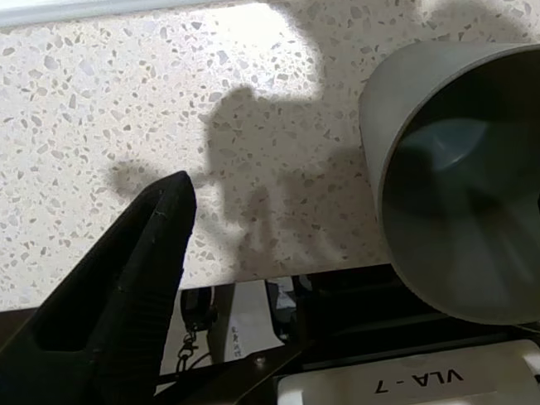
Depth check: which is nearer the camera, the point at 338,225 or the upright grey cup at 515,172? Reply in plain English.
In the depth comparison of the point at 338,225 and the upright grey cup at 515,172, the closer one is the upright grey cup at 515,172.
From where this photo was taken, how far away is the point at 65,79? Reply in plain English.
The distance from the camera to the point at 65,79 is 24.1 centimetres.
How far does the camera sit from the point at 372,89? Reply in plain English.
The camera is separated from the point at 372,89 by 20.8 centimetres.
